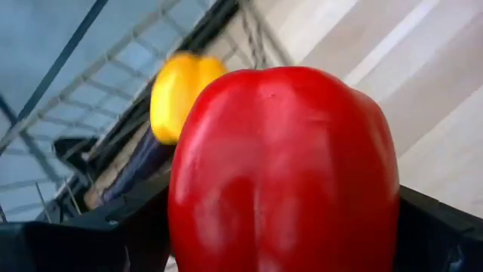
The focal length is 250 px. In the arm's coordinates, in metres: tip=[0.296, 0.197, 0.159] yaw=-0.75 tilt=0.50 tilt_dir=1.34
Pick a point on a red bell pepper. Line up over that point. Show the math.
Red bell pepper: at (283, 166)
Where the gripper would land: (266, 181)
Error right in the image ≈ 0.013 m
Error up in the image ≈ 0.008 m
Image right, in the arm's axes = (cos(yaw), sin(yaw)) = (cos(-0.75), sin(-0.75)) = (0.732, -0.682)
Image up, in the arm's axes = (-sin(yaw), cos(yaw)) = (0.682, 0.732)
Move = error right × image right + error up × image up = 0.013 × (0.732, -0.682) + 0.008 × (0.682, 0.732) = (0.015, -0.003) m
New position = tip + move = (0.296, 0.197) + (0.015, -0.003) = (0.311, 0.194) m
Length of the move = √(0.015² + (-0.003)²) = 0.015 m
Lined up before the move (within 0.02 m)? 0.015 < 0.02, so yes
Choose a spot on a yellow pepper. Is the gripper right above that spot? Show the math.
Yellow pepper: at (177, 95)
Where the gripper would land: (266, 181)
Error right in the image ≈ -0.083 m
Error up in the image ≈ 0.061 m
Image right, in the arm's axes = (cos(yaw), sin(yaw)) = (cos(-0.75), sin(-0.75)) = (0.732, -0.682)
Image up, in the arm's axes = (-sin(yaw), cos(yaw)) = (0.682, 0.732)
Move = error right × image right + error up × image up = -0.083 × (0.732, -0.682) + 0.061 × (0.682, 0.732) = (-0.019, 0.101) m
New position = tip + move = (0.296, 0.197) + (-0.019, 0.101) = (0.277, 0.298) m
Length of the move = √((-0.019)² + 0.101²) = 0.103 m
Lined up (within 0.02 m)? 0.103 ≥ 0.02, so no
